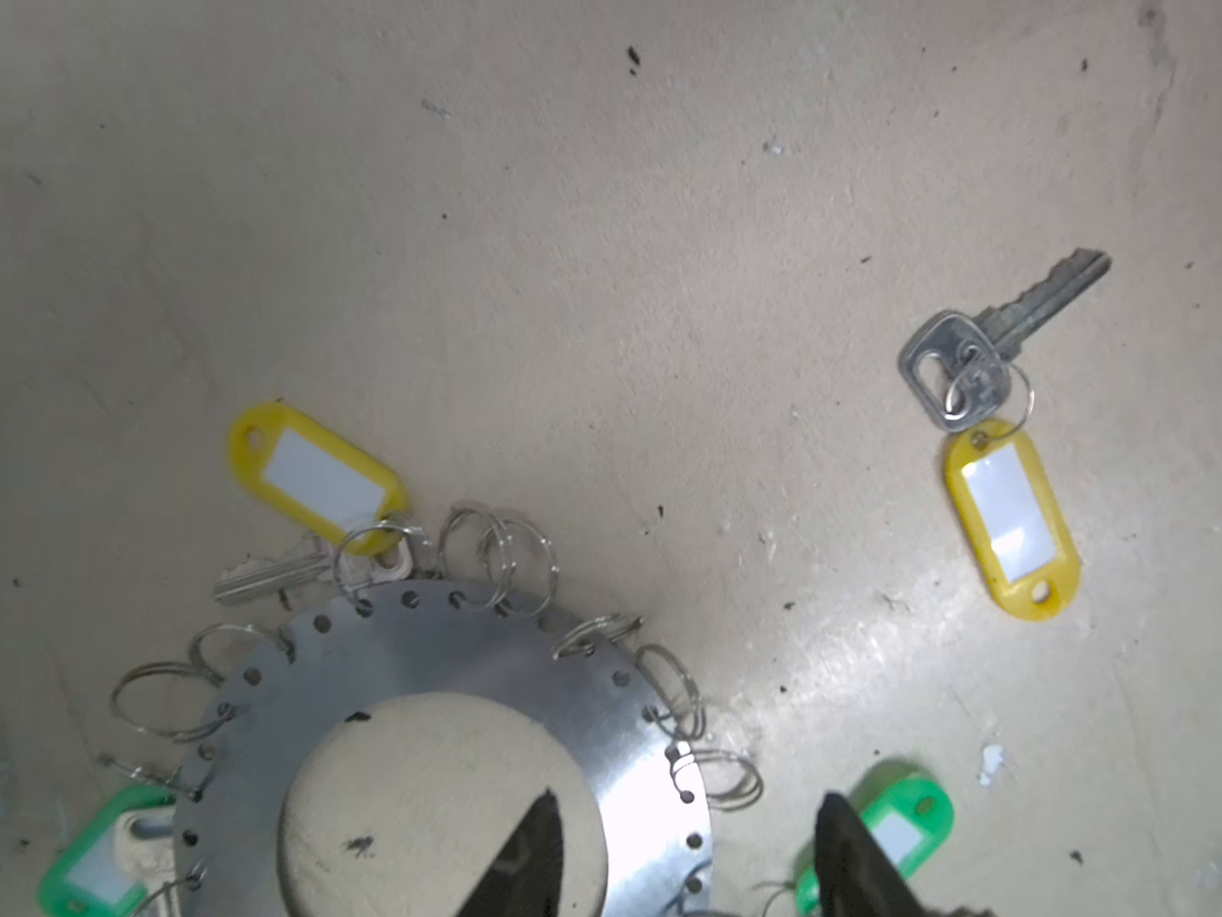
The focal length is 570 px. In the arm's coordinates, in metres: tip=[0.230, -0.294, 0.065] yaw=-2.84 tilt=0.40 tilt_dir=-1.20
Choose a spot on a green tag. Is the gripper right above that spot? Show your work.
Green tag: pixel (93, 869)
Spot straight below the gripper: (688, 687)
Gap right in the image ≈ -0.158 m
Gap up in the image ≈ -0.048 m
Image right, in the arm's axes = (cos(yaw), sin(yaw)) = (cos(-2.84), sin(-2.84)) = (-0.955, -0.297)
Image up, in the arm's axes = (-sin(yaw), cos(yaw)) = (0.297, -0.955)
Move = gap right × image right + gap up × image up = -0.158 × (-0.955, -0.297) + (-0.048) × (0.297, -0.955) = (0.137, 0.093) m
Target = tip + move = (0.230, -0.294) + (0.137, 0.093) = (0.367, -0.201) m
Length of the move = √(0.137² + 0.093²) = 0.166 m
Lined up (within 0.02 m)? 0.166 ≥ 0.02, so no
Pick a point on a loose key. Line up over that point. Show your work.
Loose key: pixel (998, 325)
Spot straight below the gripper: (688, 687)
Gap right in the image ≈ 0.076 m
Gap up in the image ≈ 0.085 m
Image right, in the arm's axes = (cos(yaw), sin(yaw)) = (cos(-2.84), sin(-2.84)) = (-0.955, -0.297)
Image up, in the arm's axes = (-sin(yaw), cos(yaw)) = (0.297, -0.955)
Move = gap right × image right + gap up × image up = 0.076 × (-0.955, -0.297) + 0.085 × (0.297, -0.955) = (-0.047, -0.104) m
Target = tip + move = (0.230, -0.294) + (-0.047, -0.104) = (0.183, -0.398) m
Length of the move = √((-0.047)² + (-0.104)²) = 0.114 m
Lined up before the move (within 0.02 m)? 0.114 ≥ 0.02, so no
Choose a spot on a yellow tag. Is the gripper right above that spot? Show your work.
Yellow tag: pixel (314, 477)
Spot straight below the gripper: (688, 687)
Gap right in the image ≈ -0.092 m
Gap up in the image ≈ 0.051 m
Image right, in the arm's axes = (cos(yaw), sin(yaw)) = (cos(-2.84), sin(-2.84)) = (-0.955, -0.297)
Image up, in the arm's axes = (-sin(yaw), cos(yaw)) = (0.297, -0.955)
Move = gap right × image right + gap up × image up = -0.092 × (-0.955, -0.297) + 0.051 × (0.297, -0.955) = (0.103, -0.021) m
Target = tip + move = (0.230, -0.294) + (0.103, -0.021) = (0.333, -0.315) m
Length of the move = √(0.103² + (-0.021)²) = 0.105 m
Lined up (within 0.02 m)? 0.105 ≥ 0.02, so no
